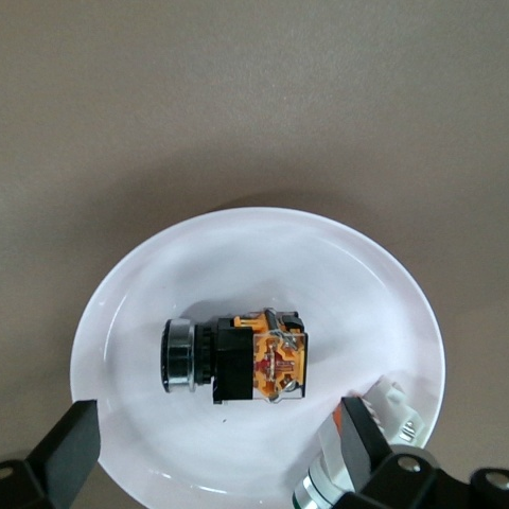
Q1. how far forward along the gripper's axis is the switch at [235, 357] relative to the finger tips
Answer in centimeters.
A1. The switch at [235, 357] is 2.6cm ahead.

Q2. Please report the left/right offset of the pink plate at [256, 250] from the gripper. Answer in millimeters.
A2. I'd say 16mm right.

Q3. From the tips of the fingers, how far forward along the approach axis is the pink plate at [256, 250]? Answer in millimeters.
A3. Around 47mm to go.

